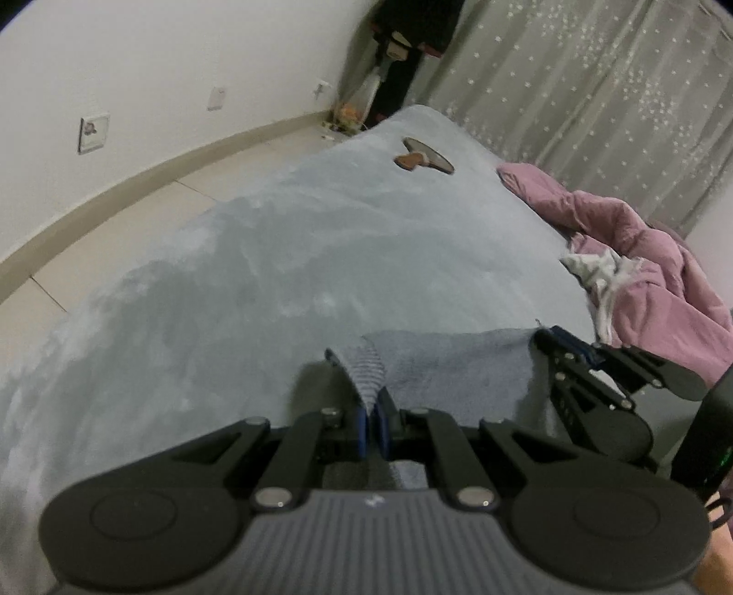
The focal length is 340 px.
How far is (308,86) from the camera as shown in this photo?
157.0 cm

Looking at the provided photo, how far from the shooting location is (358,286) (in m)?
0.259

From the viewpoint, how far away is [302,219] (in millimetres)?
282

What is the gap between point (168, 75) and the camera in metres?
0.701

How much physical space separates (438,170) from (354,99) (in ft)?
5.551

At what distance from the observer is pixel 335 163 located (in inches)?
16.37

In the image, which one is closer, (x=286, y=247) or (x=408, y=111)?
(x=286, y=247)

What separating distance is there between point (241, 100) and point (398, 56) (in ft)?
3.587

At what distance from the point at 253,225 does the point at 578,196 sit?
878 mm

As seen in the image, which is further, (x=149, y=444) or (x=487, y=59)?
(x=487, y=59)

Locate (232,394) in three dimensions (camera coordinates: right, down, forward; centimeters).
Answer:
(-6.7, 4.8, 15.7)

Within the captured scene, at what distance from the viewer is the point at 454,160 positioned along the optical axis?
81.3 cm

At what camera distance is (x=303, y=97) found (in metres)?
1.600

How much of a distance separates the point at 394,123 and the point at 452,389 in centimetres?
79.6

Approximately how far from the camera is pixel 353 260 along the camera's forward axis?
0.278 m

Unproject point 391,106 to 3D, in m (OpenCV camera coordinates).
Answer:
(0.159, -1.255, 1.985)

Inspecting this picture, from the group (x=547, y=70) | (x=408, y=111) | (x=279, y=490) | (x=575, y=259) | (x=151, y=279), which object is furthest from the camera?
(x=547, y=70)
